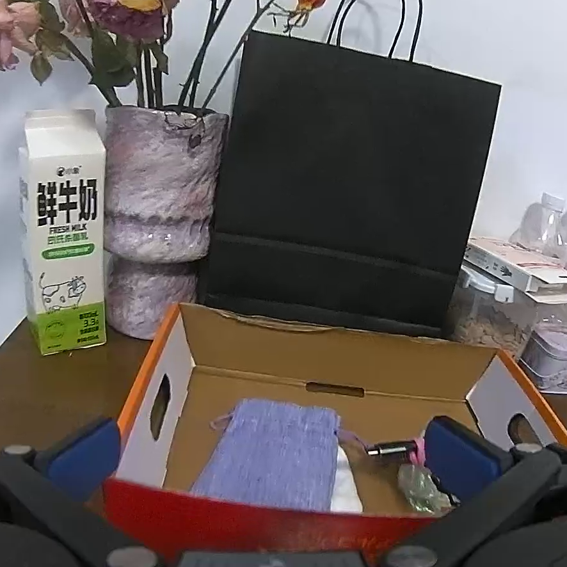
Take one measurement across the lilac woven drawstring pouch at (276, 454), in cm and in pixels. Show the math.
True span ≈ 9.2 cm
Edge pixels: (217, 446), (335, 463)
Apparent span = sqrt((335 - 217)^2 + (463 - 446)^2) = 119 px
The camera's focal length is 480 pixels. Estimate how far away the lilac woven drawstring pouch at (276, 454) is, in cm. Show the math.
Depth = focal length * true span / apparent span = 480 * 9.2 / 119 = 37.1 cm
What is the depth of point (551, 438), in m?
0.330
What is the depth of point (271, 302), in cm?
48.9
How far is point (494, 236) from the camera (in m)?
0.585
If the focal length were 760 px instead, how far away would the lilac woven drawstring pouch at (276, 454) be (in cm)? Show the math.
Depth = focal length * true span / apparent span = 760 * 9.2 / 119 = 58.8 cm
